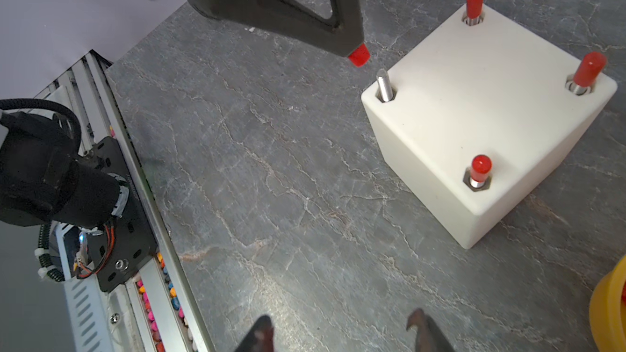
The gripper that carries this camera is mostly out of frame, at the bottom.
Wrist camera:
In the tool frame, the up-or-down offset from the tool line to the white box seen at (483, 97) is 3.2 centimeters up.
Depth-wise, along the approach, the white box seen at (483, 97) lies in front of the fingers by 12.7 centimeters.
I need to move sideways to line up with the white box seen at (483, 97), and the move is 8.6 centimeters to the right.
